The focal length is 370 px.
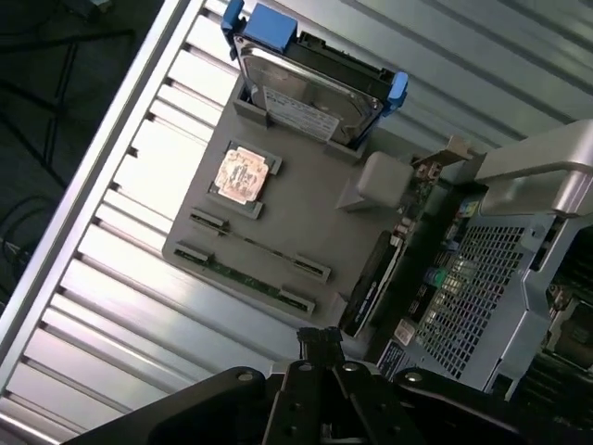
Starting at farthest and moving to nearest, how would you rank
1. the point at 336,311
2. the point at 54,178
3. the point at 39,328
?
the point at 54,178 → the point at 39,328 → the point at 336,311

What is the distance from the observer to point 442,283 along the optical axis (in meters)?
0.32

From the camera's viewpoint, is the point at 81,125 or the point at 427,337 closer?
the point at 427,337

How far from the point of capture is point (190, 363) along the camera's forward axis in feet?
1.23

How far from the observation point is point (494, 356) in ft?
0.70

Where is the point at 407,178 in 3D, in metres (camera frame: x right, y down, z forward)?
(0.070, -0.031, 0.229)

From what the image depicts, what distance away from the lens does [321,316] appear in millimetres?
364

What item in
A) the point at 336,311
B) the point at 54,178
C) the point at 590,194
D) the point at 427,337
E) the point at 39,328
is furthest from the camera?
the point at 54,178

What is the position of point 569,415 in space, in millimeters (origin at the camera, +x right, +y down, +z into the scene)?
(273, 188, 361)

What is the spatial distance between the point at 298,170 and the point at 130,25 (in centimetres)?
116.1

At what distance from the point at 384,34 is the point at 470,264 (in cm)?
25.0

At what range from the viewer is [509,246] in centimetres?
25.7

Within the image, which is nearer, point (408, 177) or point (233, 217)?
point (408, 177)

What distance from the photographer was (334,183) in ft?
1.20

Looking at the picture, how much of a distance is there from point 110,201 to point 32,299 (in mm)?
130

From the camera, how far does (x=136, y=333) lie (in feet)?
1.23

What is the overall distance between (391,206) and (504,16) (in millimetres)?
300

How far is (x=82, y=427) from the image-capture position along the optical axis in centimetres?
37.4

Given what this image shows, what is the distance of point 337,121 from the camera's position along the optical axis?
27.6 cm

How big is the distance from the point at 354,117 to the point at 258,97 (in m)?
0.10

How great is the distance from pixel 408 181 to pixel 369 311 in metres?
0.12

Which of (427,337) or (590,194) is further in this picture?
(427,337)

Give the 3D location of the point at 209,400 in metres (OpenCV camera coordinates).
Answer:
(-0.021, 0.043, 0.090)
